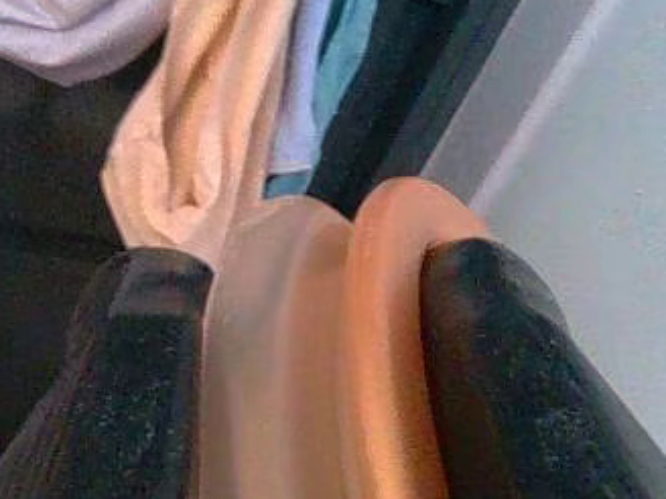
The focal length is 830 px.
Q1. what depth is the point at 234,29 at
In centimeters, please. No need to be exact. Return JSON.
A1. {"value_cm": 38}

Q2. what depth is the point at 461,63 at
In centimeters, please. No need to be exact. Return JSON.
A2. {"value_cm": 83}

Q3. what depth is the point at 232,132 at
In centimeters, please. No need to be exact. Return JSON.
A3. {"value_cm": 41}

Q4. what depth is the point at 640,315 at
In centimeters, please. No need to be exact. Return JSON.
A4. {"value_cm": 67}

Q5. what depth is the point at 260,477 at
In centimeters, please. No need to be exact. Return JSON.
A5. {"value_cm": 7}

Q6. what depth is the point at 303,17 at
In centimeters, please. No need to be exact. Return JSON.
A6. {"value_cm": 42}

